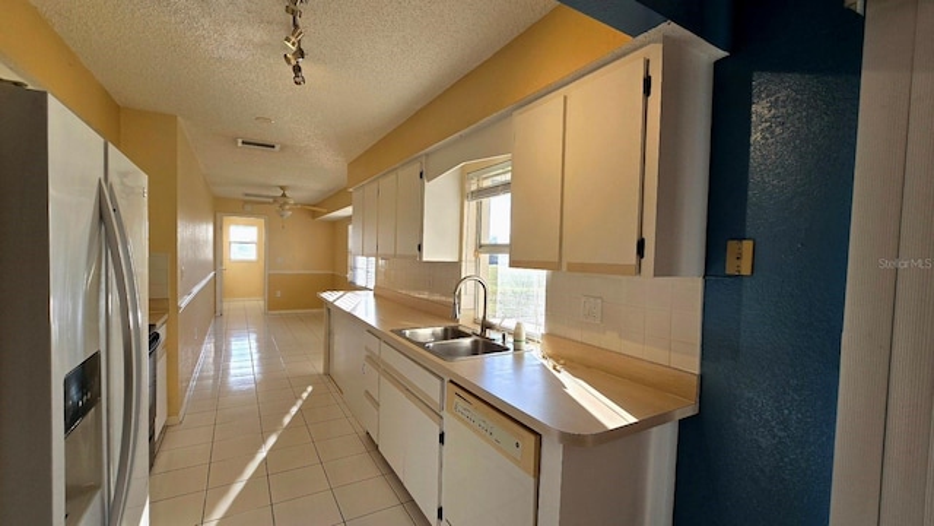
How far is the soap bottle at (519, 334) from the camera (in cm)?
204.1
